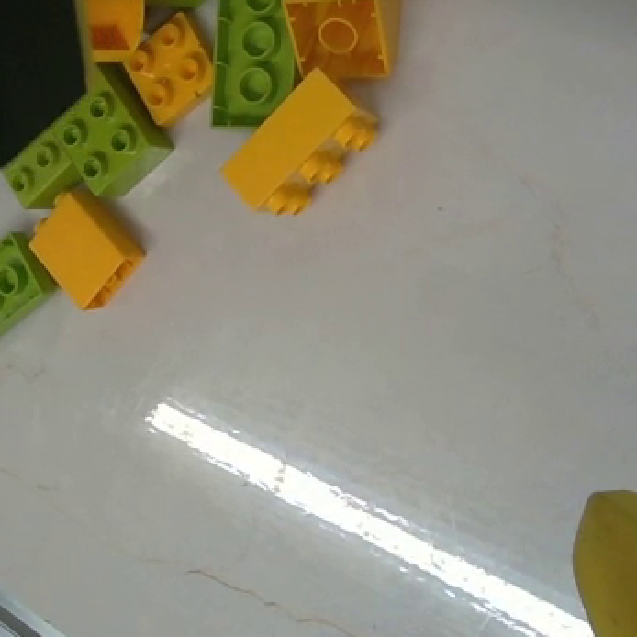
**If the image were wrongly displayed as its mirror image, which way would one look from the orange lego at column 167, row 68 to find the lime green brick at column 4, row 285, right or left?**
right

**Should a rope on the orange lego at column 167, row 68 be pulled leftwards to centre it in the frame?**
no

**Nudging the lime green brick at column 4, row 285 so it sits further from the image's vertical centre line means moving it which way, right or left?**
left

